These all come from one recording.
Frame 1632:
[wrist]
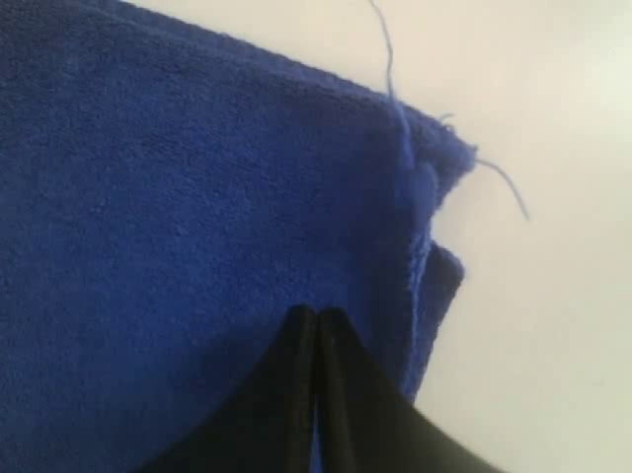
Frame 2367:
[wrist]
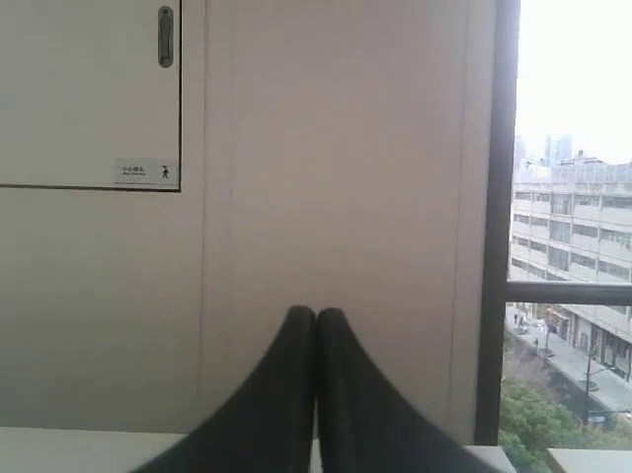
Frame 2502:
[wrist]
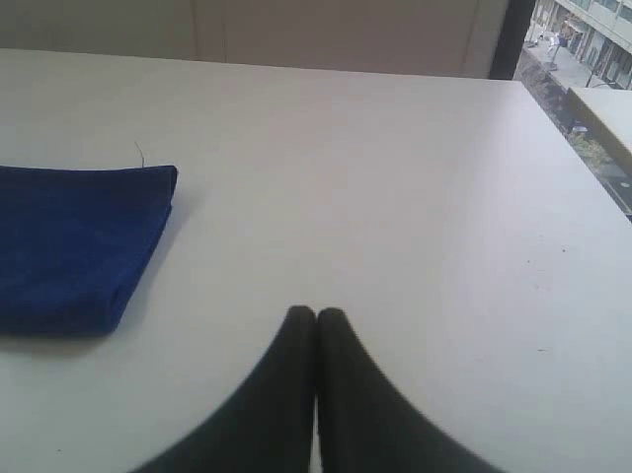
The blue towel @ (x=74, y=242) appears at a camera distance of 36.3 cm.
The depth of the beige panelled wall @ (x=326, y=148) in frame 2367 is 109.6 cm.
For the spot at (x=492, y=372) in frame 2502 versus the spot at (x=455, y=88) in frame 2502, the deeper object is the spot at (x=455, y=88) in frame 2502.
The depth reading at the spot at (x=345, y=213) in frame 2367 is 110.6 cm.
